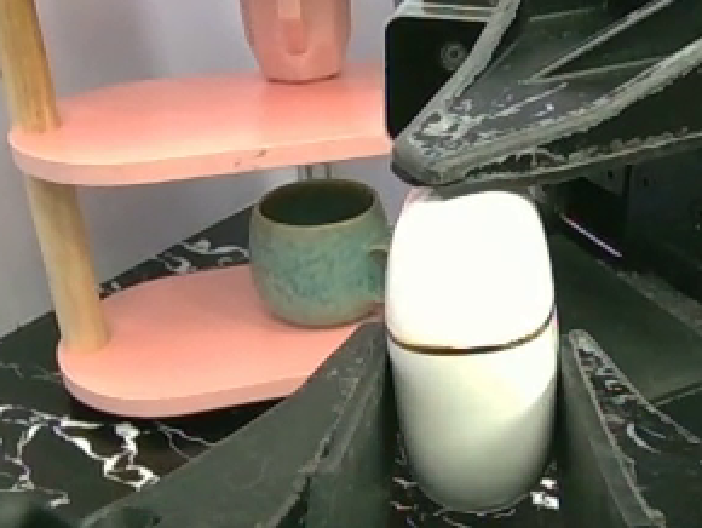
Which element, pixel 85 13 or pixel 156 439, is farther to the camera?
pixel 85 13

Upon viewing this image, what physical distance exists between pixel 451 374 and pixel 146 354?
601 mm

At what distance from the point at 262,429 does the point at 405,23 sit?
0.629 feet

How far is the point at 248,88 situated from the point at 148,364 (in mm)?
211

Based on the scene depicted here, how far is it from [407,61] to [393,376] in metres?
0.163

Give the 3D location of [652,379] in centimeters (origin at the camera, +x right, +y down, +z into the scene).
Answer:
(5.6, 2.1, 17.1)

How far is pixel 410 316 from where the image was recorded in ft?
0.403

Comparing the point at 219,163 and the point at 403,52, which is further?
the point at 219,163

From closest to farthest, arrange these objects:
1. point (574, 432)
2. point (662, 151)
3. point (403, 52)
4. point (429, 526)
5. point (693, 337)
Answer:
point (574, 432), point (662, 151), point (693, 337), point (403, 52), point (429, 526)

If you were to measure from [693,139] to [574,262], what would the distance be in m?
0.066

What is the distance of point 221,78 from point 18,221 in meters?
0.203

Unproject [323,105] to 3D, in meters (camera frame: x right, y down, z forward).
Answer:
(-0.018, -0.110, 0.657)

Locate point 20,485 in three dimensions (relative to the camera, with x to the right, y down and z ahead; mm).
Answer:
(-203, 138, 627)

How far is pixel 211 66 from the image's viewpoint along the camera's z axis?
909 mm

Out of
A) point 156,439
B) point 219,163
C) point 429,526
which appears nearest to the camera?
point 429,526

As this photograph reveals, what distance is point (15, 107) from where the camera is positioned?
63.2 centimetres

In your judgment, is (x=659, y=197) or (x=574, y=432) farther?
(x=659, y=197)

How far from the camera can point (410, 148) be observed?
13.2cm

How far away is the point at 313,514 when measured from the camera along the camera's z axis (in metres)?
0.089

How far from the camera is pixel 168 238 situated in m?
0.922

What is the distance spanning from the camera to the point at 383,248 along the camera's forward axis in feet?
2.246

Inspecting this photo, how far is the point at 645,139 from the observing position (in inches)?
5.43

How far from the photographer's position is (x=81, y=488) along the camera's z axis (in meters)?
0.622
